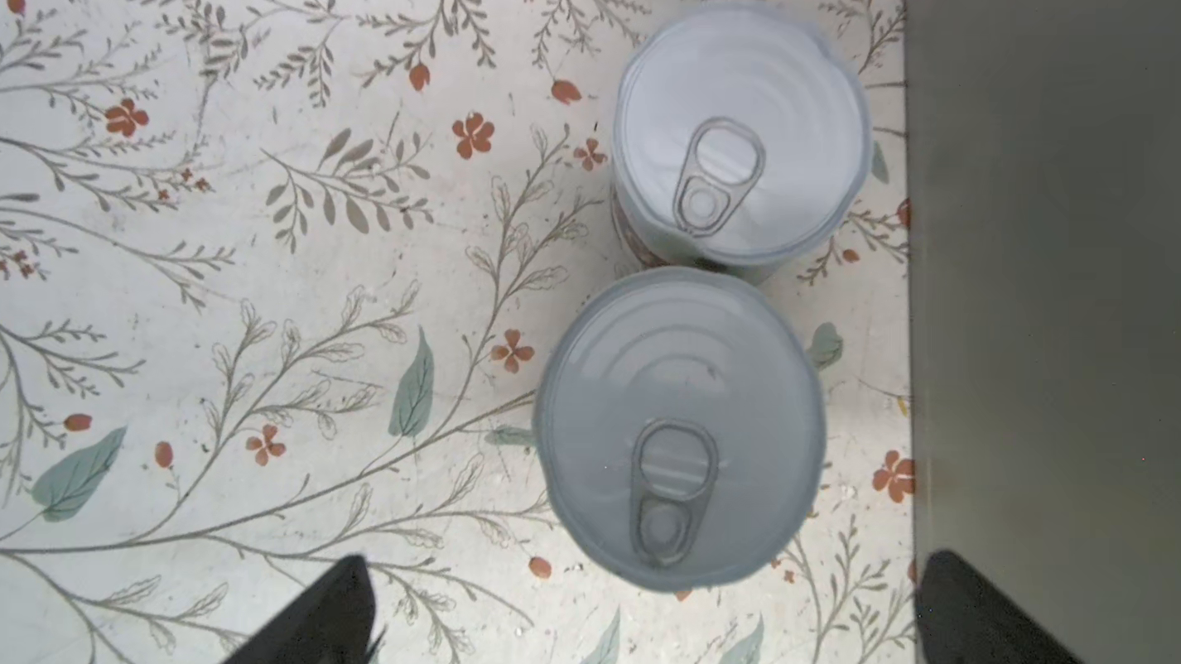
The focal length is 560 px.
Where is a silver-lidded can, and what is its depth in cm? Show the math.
Location: (741, 127)
Endpoints: (721, 269), (763, 5)
Size in pixels = sqrt((763 - 721)^2 + (269 - 5)^2) = 267 px
Real size: about 7.5 cm
Distance = focal length * real size / size in pixels = 560 * 7.5 / 267 = 15.7 cm
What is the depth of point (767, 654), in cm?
18.9
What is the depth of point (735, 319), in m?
0.147
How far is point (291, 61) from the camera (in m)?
0.217
